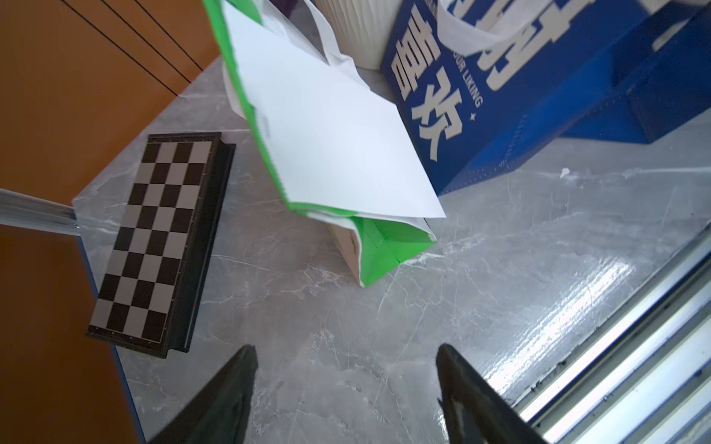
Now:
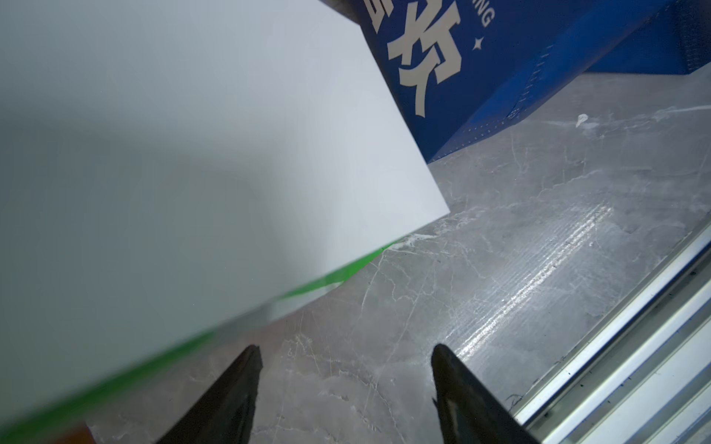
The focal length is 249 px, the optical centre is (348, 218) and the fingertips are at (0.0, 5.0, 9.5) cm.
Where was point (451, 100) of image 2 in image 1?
[456, 150]
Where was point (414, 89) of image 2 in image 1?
[430, 141]
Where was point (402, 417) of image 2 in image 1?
[408, 411]
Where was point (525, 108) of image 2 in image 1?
[512, 160]
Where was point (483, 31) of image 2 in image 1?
[476, 109]
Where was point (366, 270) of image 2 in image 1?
[383, 279]
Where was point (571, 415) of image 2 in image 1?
[557, 425]
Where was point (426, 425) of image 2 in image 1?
[428, 421]
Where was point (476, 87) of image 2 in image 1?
[472, 144]
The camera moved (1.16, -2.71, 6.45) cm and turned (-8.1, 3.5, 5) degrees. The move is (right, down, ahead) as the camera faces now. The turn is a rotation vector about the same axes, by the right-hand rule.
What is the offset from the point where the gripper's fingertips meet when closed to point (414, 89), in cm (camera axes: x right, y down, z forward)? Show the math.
Same point in image 1: (430, 141)
Lens distortion: small
Corrected for the turn = (430, 141) rotated by (8.1, -3.5, -5) degrees = (409, 96)
Disparity in y = 96 - 89 = 7 px, too small to triangulate
Estimated depth ≈ 19.8 cm
Right of the camera ≈ 5.3 cm
Down from the camera ≈ -9.6 cm
From the fingertips = (right, down, depth) - fingertips = (5.3, -9.6, 19.8) - (0.0, 5.0, 9.5) = (5.3, -14.6, 10.3) cm
Would the fingertips close on that exact spot? no
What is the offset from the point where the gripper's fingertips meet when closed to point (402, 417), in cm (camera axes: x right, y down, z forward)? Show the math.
Same point in image 1: (408, 411)
Lens distortion: small
Corrected for the turn = (408, 411) rotated by (8.1, -3.5, -5) degrees = (401, 353)
Disparity in y = 353 - 417 = -64 px
Pixels from centre = 353 - 218 = 135 px
Depth = (focal length × move down - pixels from centre × move ahead) / disparity = (249 × (-2.71) - 135 × 6.45) / (-64) = (-674.79 - 870.75) / (-64) = -1545.54 / (-64) = 24.1 cm
Right of the camera ≈ 5.3 cm
Down from the camera ≈ 18.1 cm
From the fingertips = (right, down, depth) - fingertips = (5.3, 18.1, 24.1) - (0.0, 5.0, 9.5) = (5.3, 13.1, 14.6) cm
Would the fingertips close on that exact spot? no
